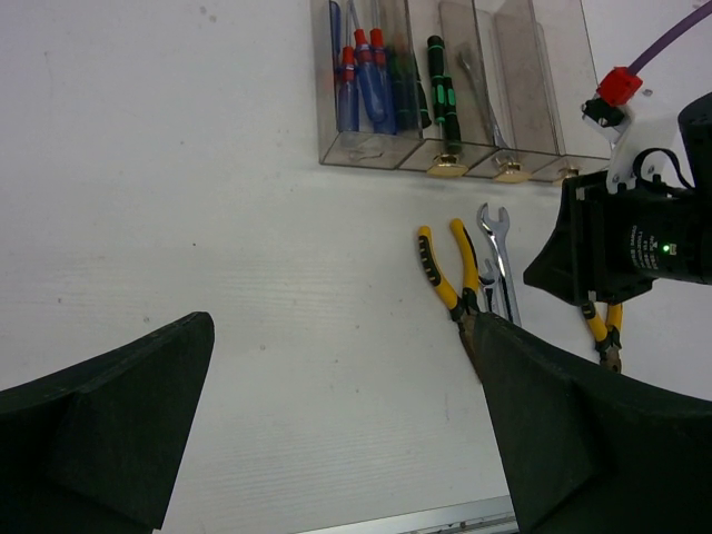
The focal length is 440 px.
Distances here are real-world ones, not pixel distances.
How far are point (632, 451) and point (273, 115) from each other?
1.300 ft

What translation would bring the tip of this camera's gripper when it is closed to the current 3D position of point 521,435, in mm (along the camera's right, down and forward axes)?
(46, 24, -42)

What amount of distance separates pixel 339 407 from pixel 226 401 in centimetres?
9.4

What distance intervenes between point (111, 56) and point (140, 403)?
0.368m

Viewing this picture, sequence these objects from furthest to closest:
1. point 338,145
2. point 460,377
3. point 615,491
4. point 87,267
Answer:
1. point 460,377
2. point 338,145
3. point 87,267
4. point 615,491

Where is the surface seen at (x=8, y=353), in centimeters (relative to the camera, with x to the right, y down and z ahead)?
(-24.2, 5.5, 29.7)

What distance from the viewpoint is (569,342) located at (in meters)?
0.469

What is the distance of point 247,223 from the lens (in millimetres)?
372

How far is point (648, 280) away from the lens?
12.63 inches

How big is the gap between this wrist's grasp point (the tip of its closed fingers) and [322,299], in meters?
0.234

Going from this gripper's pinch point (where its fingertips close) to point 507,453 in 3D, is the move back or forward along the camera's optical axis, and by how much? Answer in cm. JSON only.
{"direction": "back", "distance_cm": 3.2}

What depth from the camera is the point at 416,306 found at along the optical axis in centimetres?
41.3

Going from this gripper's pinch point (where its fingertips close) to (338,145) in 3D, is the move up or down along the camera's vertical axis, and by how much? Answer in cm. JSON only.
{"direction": "up", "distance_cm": 12.6}

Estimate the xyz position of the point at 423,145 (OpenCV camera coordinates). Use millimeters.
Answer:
(57, -113, 385)

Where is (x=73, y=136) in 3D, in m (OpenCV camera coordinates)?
(-0.224, -0.107, 0.338)

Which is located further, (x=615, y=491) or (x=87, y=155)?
(x=87, y=155)

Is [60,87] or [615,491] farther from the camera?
[60,87]

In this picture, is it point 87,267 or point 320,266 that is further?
point 320,266

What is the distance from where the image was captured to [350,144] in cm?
37.2

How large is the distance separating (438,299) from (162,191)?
264mm

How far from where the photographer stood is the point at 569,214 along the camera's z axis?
328mm

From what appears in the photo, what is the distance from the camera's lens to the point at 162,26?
0.379 meters

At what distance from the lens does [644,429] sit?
0.197 feet

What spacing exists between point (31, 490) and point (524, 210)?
19.23 inches

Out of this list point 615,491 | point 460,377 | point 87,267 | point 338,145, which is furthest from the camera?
point 460,377

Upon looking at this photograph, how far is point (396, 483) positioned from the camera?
0.373 metres

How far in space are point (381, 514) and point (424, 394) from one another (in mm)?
107
